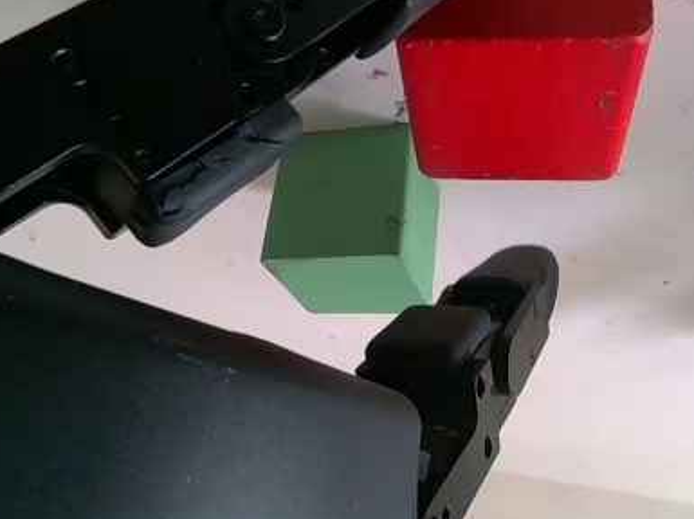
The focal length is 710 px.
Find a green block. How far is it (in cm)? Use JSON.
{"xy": [347, 213], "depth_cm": 21.9}
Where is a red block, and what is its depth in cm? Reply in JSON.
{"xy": [536, 35], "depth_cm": 12.7}
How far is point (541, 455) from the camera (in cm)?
64.4
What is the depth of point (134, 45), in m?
0.084
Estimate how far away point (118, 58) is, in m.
0.083
